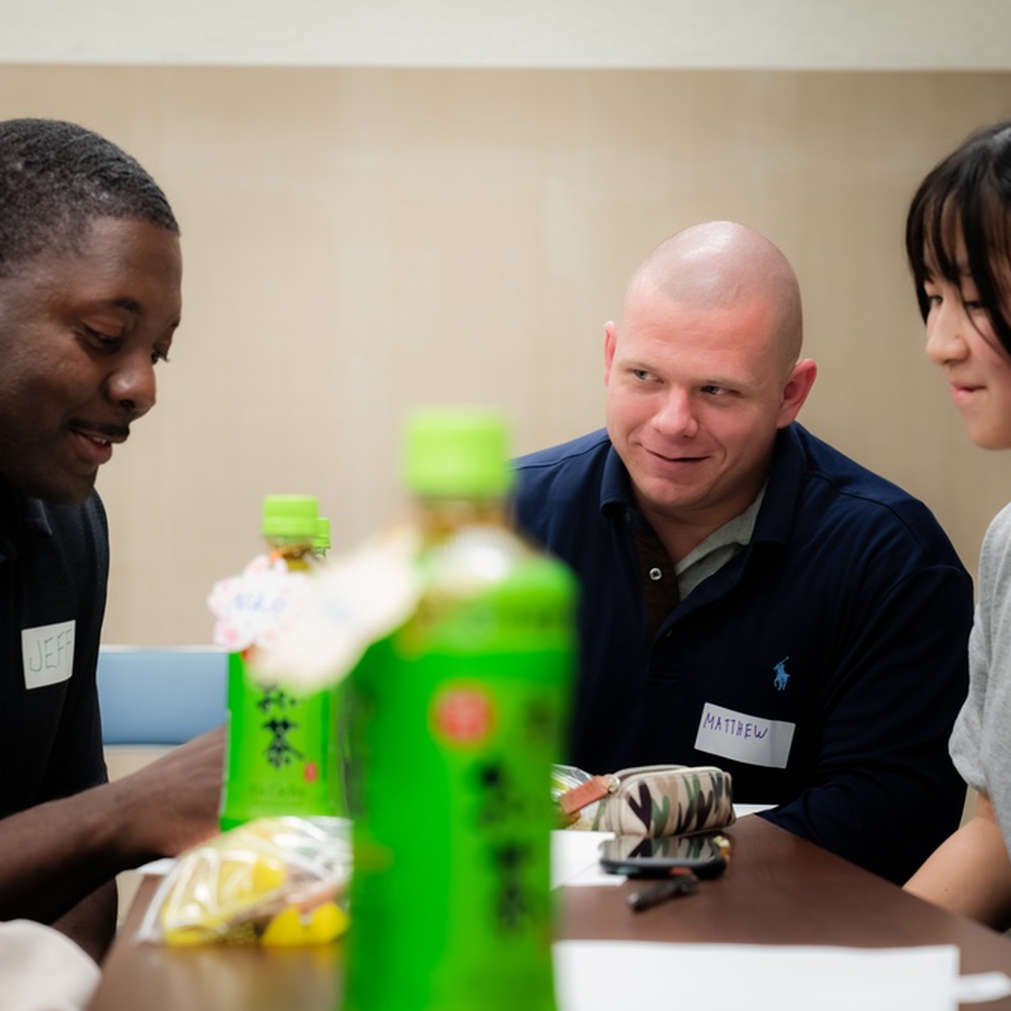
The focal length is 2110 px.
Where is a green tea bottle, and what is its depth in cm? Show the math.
Pixel: (269, 708)
Endpoints: (272, 814), (287, 496)
Apparent span = √((287 - 272)² + (814 - 496)²) = 318 px
Real span ≈ 19.0 cm
Depth = focal length × real span / apparent span = 2110 × 19.0 / 318 = 126.1 cm
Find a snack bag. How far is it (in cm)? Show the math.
Pixel: (258, 887)
Endpoints: (146, 916), (349, 863)
Apparent span = √((349 - 146)² + (916 - 863)²) = 210 px
Real span ≈ 11.4 cm
Depth = focal length × real span / apparent span = 2110 × 11.4 / 210 = 114.5 cm
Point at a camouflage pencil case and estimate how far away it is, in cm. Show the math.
Pixel: (652, 801)
Endpoints: (561, 807), (731, 796)
Apparent span = √((731 - 561)² + (807 - 796)²) = 170 px
Real span ≈ 11.0 cm
Depth = focal length × real span / apparent span = 2110 × 11.0 / 170 = 136.5 cm
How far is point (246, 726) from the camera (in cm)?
126.4
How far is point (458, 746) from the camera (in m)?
0.885
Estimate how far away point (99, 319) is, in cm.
153.9
